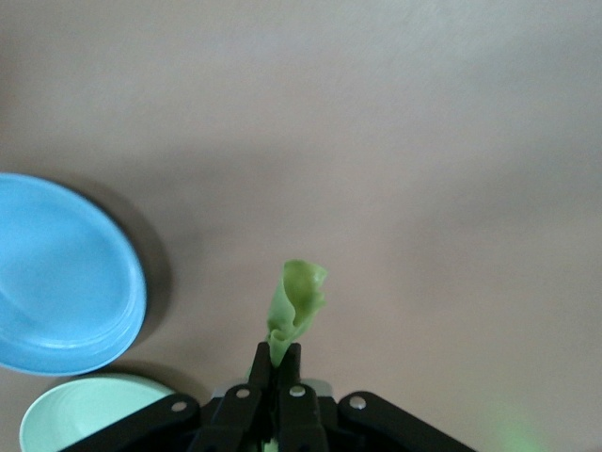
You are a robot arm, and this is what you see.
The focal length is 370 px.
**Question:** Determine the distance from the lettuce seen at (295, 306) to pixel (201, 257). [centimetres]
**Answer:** Around 21.4 centimeters.

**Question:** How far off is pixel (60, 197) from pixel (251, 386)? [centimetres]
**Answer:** Around 26.5 centimeters.

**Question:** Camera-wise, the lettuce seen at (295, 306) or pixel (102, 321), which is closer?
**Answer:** The lettuce seen at (295, 306).

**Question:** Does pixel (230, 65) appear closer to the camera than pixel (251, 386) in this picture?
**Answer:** Nope.

